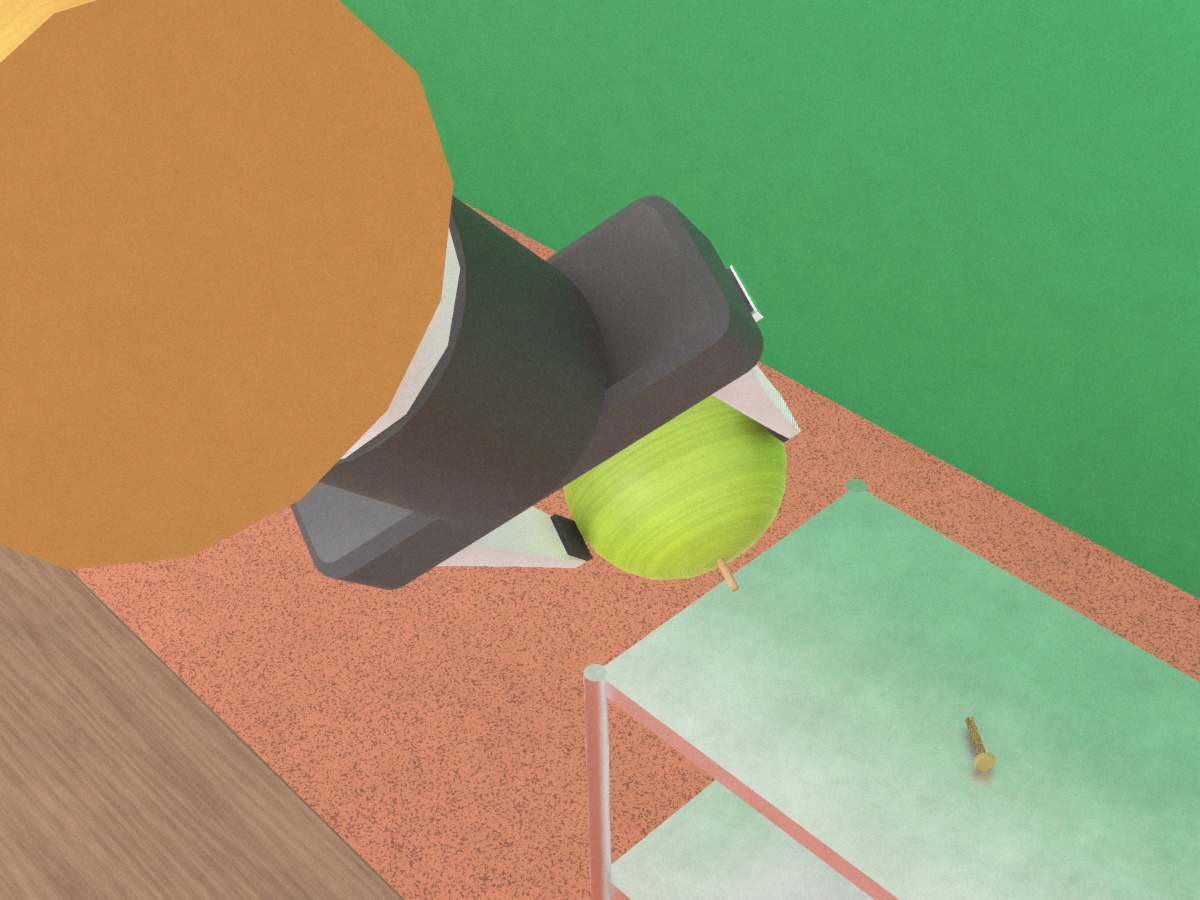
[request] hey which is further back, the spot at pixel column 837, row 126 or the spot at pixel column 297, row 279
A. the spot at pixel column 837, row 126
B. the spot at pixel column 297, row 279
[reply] A.
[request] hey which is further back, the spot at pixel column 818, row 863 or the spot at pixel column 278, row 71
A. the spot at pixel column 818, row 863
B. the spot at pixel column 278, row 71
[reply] A.
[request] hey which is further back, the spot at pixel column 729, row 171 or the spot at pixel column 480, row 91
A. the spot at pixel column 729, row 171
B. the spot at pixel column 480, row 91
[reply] B.
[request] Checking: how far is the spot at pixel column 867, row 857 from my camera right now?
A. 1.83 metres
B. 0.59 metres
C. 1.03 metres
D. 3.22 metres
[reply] C.
